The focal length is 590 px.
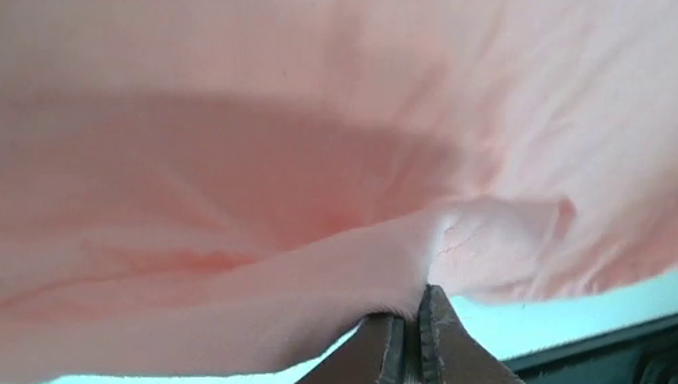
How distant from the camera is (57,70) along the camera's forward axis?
20.4 centimetres

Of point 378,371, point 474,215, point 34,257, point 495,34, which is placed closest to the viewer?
point 378,371

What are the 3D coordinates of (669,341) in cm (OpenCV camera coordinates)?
(27.9, 12.7, 45.8)

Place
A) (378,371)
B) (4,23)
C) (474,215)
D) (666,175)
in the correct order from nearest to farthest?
(378,371), (4,23), (474,215), (666,175)

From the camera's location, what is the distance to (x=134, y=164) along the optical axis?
0.225 m

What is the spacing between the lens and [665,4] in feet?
1.005

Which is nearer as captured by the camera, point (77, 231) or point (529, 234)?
point (77, 231)

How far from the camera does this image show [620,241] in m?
0.368

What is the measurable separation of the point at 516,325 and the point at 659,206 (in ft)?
0.429

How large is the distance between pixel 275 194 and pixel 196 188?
0.105 feet

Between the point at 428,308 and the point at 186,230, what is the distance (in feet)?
0.478

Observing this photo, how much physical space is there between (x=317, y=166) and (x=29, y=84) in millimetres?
106

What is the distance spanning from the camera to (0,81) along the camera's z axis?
19.9 cm

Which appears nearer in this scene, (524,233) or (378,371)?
(378,371)

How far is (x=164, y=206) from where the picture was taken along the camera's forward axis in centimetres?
23.5

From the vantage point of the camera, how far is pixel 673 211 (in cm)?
38.0

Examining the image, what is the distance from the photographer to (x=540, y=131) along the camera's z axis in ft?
0.994

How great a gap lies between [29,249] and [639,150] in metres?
0.320

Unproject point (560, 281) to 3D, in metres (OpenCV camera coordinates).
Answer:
(0.141, 0.057, 0.357)

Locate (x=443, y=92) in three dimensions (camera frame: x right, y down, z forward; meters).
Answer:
(0.048, -0.045, 0.269)

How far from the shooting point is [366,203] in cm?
27.3

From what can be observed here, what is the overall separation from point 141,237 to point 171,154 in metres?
0.035

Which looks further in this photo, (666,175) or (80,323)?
(666,175)
